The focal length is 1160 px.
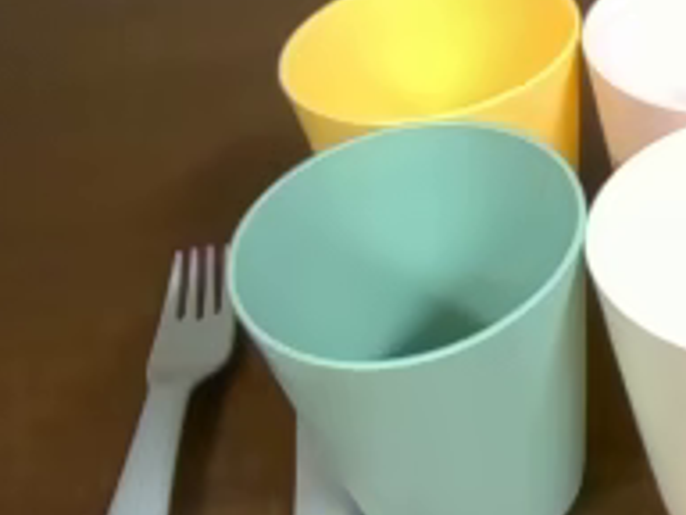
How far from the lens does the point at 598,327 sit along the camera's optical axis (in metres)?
0.32

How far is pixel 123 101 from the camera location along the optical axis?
49.6cm

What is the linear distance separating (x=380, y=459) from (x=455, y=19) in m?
0.14

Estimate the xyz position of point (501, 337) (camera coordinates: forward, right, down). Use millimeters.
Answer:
(215, 30, 15)

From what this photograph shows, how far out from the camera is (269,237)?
0.26 meters

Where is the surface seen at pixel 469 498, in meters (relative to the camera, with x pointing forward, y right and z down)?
(0.251, 0.028, 0.053)

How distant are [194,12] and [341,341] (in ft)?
0.99

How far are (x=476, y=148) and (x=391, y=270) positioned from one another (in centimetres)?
3.9

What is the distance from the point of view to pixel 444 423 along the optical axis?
227 millimetres

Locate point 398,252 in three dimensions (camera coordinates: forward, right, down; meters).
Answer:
(0.286, 0.014, -0.001)

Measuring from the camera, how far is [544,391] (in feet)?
0.77

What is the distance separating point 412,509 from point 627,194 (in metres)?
0.08

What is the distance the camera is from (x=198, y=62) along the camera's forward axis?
0.51 m

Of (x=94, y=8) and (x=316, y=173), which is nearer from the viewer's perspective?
(x=316, y=173)

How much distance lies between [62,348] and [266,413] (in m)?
0.08

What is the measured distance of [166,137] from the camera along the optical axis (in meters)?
0.47

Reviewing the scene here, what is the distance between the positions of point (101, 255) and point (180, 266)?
0.122 ft

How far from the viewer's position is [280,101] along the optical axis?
46.6 centimetres

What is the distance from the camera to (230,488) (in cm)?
31.7
